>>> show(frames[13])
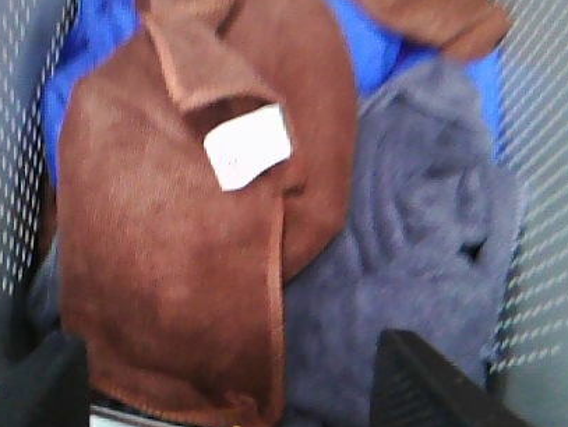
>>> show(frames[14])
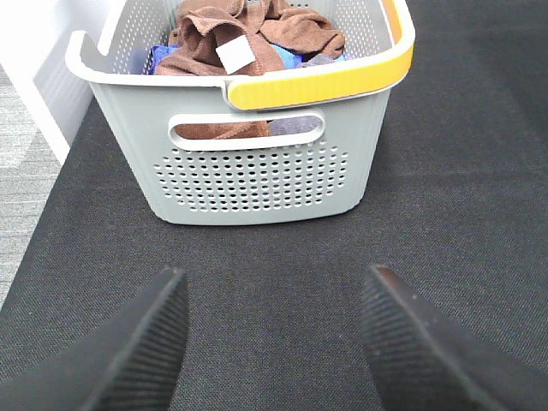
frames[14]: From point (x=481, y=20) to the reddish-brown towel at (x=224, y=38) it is 487 millimeters.
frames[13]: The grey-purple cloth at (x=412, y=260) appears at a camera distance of 326 millimeters.
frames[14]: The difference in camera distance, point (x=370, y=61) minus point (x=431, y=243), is -126 millimeters.
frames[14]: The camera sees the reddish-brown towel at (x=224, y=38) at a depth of 419 millimeters.
